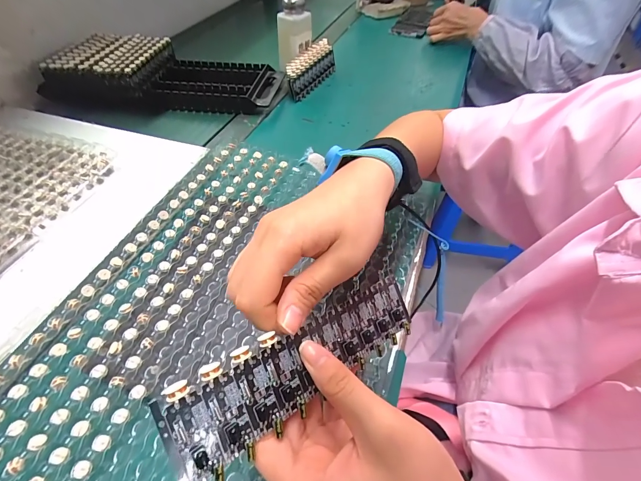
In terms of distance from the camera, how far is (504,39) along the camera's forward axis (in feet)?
2.303

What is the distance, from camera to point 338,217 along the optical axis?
175mm

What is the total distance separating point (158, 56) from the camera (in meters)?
0.578

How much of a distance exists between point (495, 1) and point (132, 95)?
858mm

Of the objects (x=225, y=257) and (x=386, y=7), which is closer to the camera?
(x=225, y=257)

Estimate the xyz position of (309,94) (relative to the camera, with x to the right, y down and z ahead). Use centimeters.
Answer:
(-2.4, -28.1, 60.5)

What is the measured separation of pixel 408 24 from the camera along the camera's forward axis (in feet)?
2.747

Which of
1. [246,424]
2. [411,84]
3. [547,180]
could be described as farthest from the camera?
[411,84]

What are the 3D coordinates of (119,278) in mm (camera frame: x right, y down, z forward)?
(-200, 38, 303)

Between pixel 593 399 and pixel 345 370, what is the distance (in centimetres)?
13.9

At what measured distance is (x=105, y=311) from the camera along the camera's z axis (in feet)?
0.927

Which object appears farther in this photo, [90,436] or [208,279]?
[208,279]

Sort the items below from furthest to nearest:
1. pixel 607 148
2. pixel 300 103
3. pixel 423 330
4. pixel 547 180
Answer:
pixel 300 103
pixel 423 330
pixel 547 180
pixel 607 148

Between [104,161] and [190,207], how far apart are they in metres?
0.150

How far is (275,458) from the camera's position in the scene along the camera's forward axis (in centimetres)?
14.8

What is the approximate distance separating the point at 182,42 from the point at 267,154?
28.10 inches

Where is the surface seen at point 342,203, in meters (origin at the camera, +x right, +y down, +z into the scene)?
(0.012, -0.021, 0.181)

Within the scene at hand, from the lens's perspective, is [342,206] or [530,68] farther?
[530,68]

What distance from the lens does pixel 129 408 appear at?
0.237m

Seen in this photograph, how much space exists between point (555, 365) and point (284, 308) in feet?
0.604

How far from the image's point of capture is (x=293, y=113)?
0.548 meters

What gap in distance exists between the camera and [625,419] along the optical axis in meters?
0.161

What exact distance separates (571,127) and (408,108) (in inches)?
17.82
